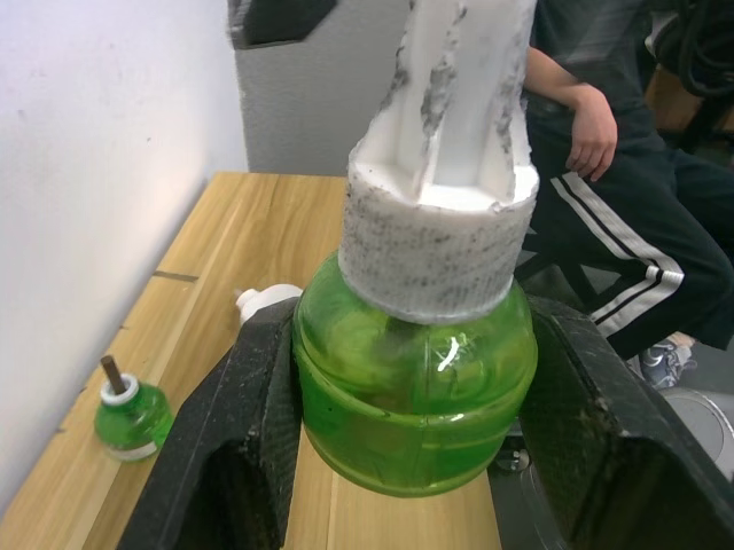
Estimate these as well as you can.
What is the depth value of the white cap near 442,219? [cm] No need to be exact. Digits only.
6
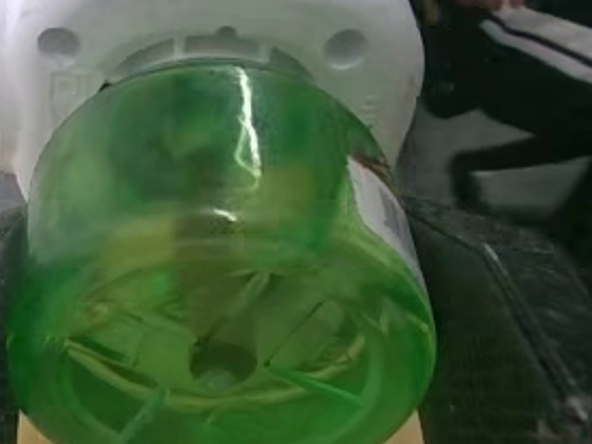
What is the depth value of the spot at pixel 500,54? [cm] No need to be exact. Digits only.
95
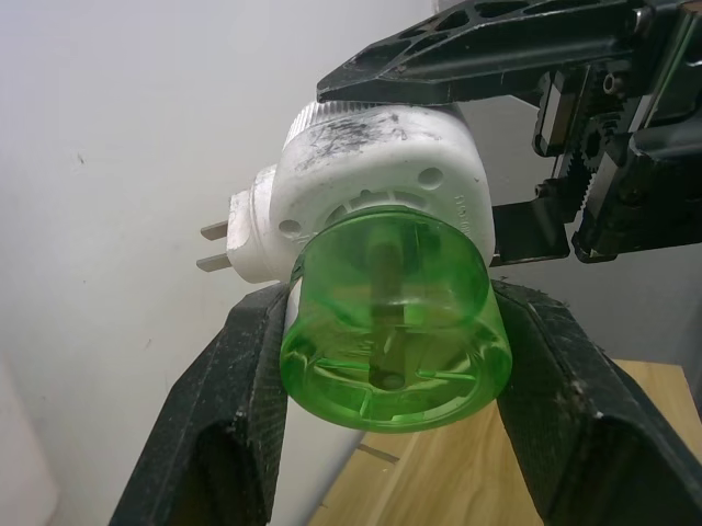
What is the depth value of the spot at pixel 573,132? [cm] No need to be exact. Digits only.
11
